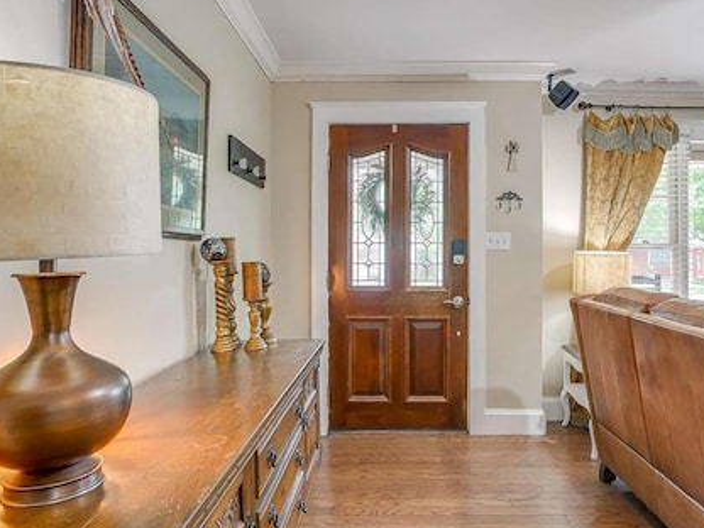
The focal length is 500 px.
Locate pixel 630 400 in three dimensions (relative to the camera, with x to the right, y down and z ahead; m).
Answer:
(1.19, 0.58, 2.05)

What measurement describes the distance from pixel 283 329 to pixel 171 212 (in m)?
1.76

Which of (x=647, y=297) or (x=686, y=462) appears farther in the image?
(x=647, y=297)

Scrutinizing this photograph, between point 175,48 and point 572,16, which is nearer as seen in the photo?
point 175,48

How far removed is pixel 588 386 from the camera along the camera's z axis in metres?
2.57

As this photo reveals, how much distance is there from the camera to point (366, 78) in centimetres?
326

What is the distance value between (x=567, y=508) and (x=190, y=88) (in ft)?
7.89

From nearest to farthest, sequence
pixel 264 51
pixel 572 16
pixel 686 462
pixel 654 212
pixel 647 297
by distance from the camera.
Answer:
pixel 686 462 < pixel 647 297 < pixel 572 16 < pixel 264 51 < pixel 654 212

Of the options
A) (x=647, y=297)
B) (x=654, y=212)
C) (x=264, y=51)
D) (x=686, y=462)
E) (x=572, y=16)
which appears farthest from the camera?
(x=654, y=212)

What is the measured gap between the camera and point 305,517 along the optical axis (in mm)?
2319

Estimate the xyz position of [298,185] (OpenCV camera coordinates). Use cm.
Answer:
(-33, -52, 334)

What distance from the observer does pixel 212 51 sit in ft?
7.24

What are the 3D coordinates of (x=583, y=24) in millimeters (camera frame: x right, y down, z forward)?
(1239, -1282, 2549)

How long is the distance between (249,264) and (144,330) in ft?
1.97

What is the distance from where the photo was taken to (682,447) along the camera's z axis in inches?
66.4

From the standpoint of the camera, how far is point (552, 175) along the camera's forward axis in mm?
3568

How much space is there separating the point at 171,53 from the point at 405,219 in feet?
6.00

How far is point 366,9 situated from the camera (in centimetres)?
250

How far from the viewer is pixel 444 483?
2.57m

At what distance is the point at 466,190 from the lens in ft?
10.5

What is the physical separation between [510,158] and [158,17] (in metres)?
2.22

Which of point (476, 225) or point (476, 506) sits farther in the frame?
point (476, 225)

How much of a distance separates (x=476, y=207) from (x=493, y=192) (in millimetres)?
152
